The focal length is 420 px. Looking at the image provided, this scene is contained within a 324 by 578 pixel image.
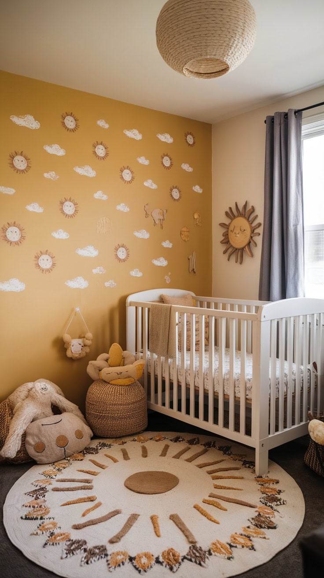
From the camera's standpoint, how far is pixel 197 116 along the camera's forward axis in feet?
11.9

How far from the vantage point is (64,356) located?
3.02 m

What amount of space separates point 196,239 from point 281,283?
97cm

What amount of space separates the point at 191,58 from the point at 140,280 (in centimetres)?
199

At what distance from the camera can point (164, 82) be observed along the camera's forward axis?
2863mm

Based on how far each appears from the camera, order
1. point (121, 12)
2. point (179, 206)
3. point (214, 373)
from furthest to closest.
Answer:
point (179, 206) > point (214, 373) > point (121, 12)

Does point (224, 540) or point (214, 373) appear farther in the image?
point (214, 373)

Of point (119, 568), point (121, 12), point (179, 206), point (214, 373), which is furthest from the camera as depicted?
point (179, 206)

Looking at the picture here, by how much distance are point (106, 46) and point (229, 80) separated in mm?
899

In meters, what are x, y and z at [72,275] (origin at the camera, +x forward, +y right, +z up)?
(3.03, -0.64, 0.10)

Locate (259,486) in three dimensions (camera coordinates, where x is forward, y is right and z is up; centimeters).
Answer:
(210, 48, -98)

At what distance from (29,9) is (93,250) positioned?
1.53 metres

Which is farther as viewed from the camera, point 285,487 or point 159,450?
point 159,450

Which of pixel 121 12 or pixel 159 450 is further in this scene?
pixel 159 450

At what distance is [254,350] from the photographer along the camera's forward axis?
2203 mm

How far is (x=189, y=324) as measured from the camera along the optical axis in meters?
3.21

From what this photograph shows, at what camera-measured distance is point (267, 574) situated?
1.50 metres

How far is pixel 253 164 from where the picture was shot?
3.43 m

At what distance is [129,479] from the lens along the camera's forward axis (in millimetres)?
2170

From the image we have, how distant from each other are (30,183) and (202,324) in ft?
4.85

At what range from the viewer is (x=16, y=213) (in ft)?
9.07

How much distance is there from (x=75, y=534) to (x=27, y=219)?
190 centimetres

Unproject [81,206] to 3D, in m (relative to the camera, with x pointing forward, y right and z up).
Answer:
(3.06, -0.58, 0.60)
